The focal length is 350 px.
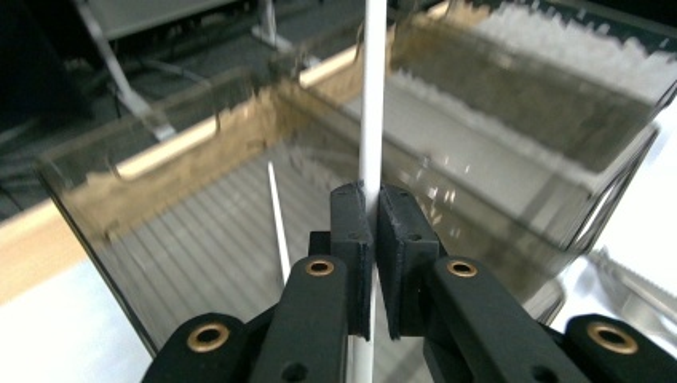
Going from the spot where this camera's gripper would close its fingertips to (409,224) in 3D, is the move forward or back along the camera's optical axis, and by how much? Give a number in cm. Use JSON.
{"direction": "back", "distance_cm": 3.1}

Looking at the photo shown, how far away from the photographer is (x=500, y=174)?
1.029 feet

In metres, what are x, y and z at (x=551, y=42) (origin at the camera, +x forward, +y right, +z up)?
(0.421, 0.261, 0.183)

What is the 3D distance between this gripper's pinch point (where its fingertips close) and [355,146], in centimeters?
12.0

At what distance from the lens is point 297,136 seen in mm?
282

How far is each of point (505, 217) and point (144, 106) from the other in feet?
5.117

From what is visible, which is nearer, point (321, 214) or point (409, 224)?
point (409, 224)

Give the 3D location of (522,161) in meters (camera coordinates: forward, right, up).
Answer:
(0.324, 0.173, 0.028)

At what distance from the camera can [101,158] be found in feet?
0.772

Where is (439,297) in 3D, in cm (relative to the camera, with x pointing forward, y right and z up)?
(6.6, 1.9, -2.0)

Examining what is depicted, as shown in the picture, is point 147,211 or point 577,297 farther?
point 147,211

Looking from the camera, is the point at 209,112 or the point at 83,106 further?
the point at 83,106

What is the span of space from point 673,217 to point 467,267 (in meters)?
0.337

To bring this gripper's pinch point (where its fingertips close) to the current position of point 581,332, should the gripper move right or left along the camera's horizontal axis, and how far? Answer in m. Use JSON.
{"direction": "right", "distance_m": 0.030}

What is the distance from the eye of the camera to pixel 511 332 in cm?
5.3

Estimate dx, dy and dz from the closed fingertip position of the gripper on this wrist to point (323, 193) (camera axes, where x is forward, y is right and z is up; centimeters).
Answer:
(17.8, -2.3, 0.6)

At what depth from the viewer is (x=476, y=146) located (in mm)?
336

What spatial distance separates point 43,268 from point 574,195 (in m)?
0.422

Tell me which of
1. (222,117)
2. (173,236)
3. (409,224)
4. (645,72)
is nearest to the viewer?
(409,224)

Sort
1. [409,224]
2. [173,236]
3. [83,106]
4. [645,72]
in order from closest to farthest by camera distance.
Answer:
[409,224] → [173,236] → [645,72] → [83,106]

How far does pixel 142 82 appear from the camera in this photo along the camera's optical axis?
1.520m

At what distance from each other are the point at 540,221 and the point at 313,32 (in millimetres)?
1803

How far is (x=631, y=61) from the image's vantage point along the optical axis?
0.377m

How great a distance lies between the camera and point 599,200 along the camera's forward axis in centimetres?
29.8

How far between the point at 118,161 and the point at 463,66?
0.997ft

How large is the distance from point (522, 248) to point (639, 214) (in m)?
0.186

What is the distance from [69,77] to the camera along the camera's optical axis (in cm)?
107.5
